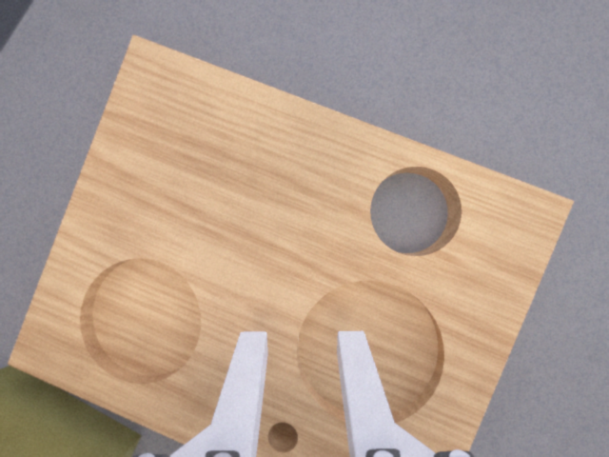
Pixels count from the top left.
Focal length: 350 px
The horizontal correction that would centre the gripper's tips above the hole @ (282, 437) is 4.2 cm.
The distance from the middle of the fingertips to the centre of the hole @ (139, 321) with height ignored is 6.3 cm.
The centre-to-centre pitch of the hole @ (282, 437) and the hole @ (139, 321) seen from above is 6.9 cm.
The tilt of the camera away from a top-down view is 4°.
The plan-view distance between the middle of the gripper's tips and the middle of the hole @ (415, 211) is 5.7 cm.
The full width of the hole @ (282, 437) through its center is 1.1 cm.
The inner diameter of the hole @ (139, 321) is 4.8 cm.
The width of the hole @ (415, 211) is 3.2 cm.
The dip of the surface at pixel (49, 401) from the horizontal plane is 90°.
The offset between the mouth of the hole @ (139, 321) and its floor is 0.7 cm.
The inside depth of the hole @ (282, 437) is 1.3 cm.
